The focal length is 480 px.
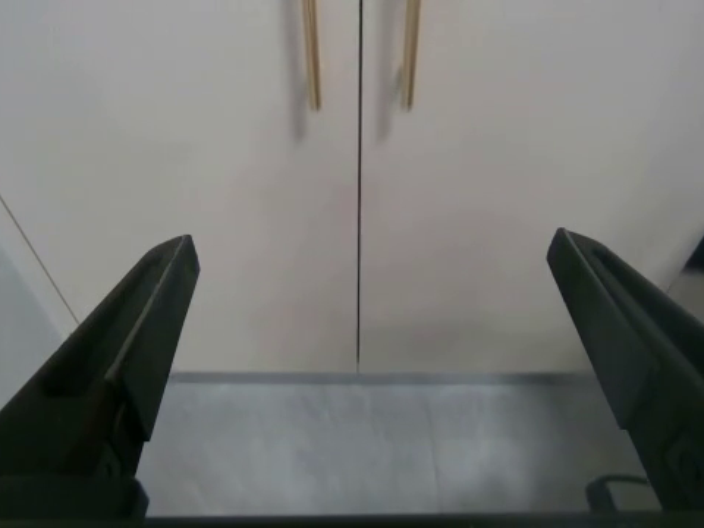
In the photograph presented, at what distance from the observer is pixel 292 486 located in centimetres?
69.2

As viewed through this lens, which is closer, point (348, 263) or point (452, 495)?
point (348, 263)

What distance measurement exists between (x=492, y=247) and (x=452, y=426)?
0.354 metres

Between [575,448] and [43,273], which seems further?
[575,448]

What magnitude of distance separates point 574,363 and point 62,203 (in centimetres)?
69.3

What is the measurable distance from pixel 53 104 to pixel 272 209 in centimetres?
21.7

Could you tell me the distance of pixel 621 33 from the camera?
38.2cm

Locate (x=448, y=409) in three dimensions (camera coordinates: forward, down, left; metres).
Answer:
(0.780, 0.239, -0.155)

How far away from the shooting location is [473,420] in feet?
2.522

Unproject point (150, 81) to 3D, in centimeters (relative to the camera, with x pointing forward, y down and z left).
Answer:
(40.3, -15.6, 17.4)

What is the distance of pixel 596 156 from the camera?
46.1cm

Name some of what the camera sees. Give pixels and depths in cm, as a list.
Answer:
- cupboard doors (349,176): 47.2 cm

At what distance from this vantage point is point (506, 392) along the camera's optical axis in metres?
0.803

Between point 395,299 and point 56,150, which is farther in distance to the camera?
point 395,299

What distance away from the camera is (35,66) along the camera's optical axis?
1.289 feet

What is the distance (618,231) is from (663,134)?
0.116 metres

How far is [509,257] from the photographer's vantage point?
552mm

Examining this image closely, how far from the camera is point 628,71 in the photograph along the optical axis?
1.328ft
